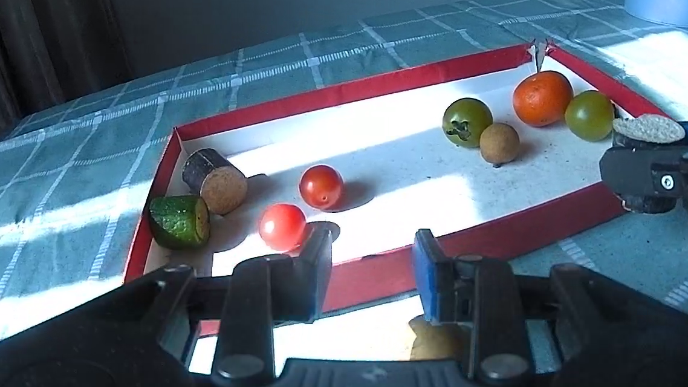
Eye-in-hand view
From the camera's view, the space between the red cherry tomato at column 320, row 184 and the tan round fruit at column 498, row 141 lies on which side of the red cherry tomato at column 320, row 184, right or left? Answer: right
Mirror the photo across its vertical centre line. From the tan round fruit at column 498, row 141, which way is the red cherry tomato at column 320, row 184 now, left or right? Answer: right
